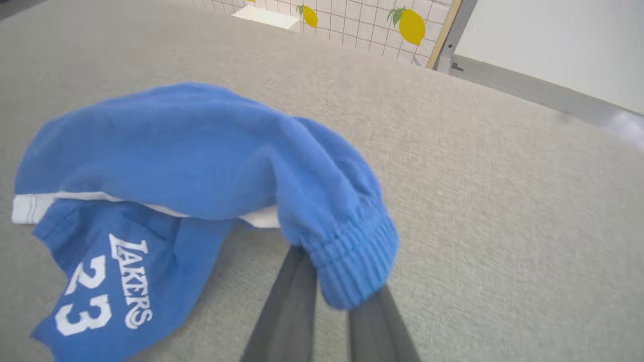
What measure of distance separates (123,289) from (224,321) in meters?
0.063

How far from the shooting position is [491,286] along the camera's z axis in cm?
17.6

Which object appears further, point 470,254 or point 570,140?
point 570,140

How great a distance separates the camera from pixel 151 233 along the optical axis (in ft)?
0.485

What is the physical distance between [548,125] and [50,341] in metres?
0.470

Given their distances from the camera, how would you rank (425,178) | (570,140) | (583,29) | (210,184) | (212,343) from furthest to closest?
(583,29) > (570,140) > (425,178) > (212,343) > (210,184)

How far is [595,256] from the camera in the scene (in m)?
0.194

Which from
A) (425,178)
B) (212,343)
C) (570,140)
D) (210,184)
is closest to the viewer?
(210,184)

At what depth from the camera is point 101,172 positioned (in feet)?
0.410

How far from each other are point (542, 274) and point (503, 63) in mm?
922

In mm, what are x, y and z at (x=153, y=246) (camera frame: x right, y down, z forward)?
(-101, 40, 147)

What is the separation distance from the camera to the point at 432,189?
0.715 feet

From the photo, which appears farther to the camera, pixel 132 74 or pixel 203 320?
pixel 132 74

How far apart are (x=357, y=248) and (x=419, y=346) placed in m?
0.133

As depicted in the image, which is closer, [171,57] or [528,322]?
[528,322]

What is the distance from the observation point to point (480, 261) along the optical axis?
18.5 centimetres

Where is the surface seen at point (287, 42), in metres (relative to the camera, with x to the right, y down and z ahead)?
(-0.049, -0.193, 0.350)

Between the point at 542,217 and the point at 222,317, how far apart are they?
268 millimetres

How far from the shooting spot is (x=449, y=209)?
0.682ft

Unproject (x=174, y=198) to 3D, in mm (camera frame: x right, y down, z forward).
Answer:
(-67, 9, 114)

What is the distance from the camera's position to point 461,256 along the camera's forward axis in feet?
0.613

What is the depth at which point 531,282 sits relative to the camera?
0.586ft

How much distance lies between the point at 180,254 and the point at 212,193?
0.068m
